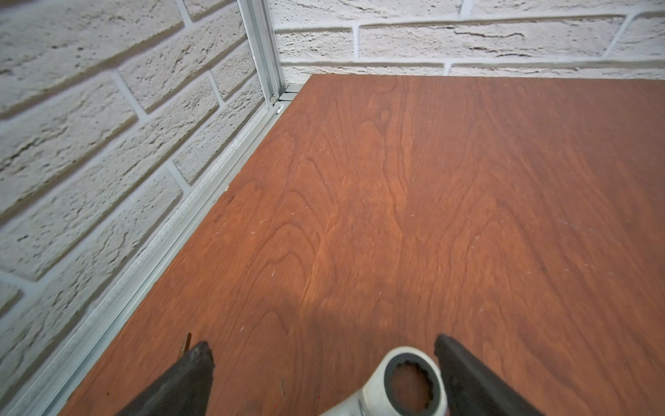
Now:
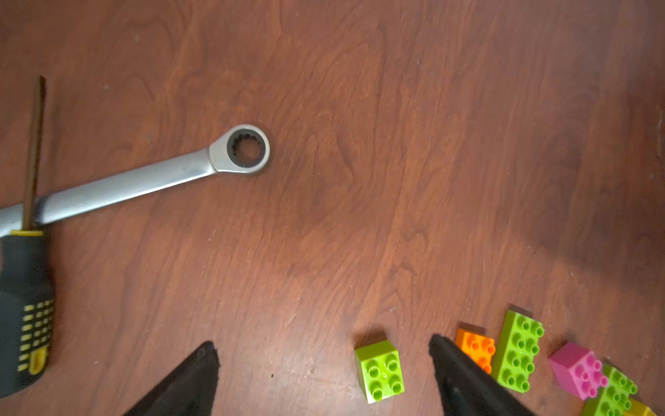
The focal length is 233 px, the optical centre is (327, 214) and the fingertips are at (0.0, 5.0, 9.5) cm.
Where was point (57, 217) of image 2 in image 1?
out of view
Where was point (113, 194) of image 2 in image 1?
out of view
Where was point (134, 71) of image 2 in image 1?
[270, 305]
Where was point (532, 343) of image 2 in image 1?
out of view
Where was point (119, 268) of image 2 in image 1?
out of view
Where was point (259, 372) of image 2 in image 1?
out of view
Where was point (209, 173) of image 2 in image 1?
out of view
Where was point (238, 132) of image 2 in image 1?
[395, 359]
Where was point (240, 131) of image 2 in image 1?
[397, 358]
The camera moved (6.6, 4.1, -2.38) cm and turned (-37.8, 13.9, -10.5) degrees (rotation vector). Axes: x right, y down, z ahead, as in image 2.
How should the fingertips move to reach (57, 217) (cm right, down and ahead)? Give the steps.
Same point in image 1: out of view, so can't triangulate
Depth by eye ≈ 16.4 cm
Right of the camera = (x − centre x) × depth / focal length = (57 − 327) × 16.4 / 233 = -19.0 cm
Down from the camera = (y − centre y) × depth / focal length = (217 − 214) × 16.4 / 233 = 0.2 cm
Offset = (right, down, depth) − fingertips = (-19.0, 0.2, 16.4) − (0.0, 5.0, 9.5) = (-19.0, -4.8, 6.9) cm
Is that point where the fingertips would close? no
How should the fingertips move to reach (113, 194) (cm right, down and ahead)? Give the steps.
Same point in image 1: out of view, so can't triangulate
Depth by eye ≈ 16.8 cm
Right of the camera = (x − centre x) × depth / focal length = (113 − 327) × 16.8 / 233 = -15.4 cm
Down from the camera = (y − centre y) × depth / focal length = (194 − 214) × 16.8 / 233 = -1.4 cm
Offset = (right, down, depth) − fingertips = (-15.4, -1.4, 16.8) − (0.0, 5.0, 9.5) = (-15.4, -6.4, 7.3) cm
Is that point where the fingertips would close? no
